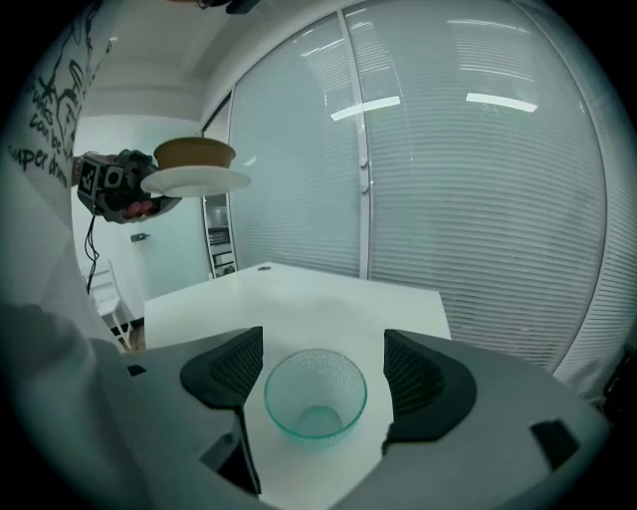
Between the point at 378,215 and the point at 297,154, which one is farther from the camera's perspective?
the point at 297,154

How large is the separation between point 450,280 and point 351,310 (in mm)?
407

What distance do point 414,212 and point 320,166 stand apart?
45.2 cm

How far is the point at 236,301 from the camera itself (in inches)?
15.73

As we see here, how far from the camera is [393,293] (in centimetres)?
41.1

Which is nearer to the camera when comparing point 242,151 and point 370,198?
point 370,198

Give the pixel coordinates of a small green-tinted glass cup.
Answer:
(315, 393)

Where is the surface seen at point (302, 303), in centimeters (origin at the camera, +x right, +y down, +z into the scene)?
(-4.6, 13.5, 39.3)

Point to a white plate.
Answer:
[196, 181]

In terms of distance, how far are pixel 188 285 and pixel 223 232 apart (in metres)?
0.972

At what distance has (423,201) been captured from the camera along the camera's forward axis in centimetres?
45.1

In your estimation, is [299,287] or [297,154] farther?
[297,154]

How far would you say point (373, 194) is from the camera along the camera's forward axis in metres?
0.546

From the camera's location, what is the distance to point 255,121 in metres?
0.807

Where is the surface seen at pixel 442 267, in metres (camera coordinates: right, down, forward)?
(0.442, 0.050, 0.448)

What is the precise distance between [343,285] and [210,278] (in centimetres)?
209.0

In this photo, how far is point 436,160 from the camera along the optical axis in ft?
1.285

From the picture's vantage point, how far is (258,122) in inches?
31.29

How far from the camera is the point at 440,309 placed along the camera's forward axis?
1.007ft
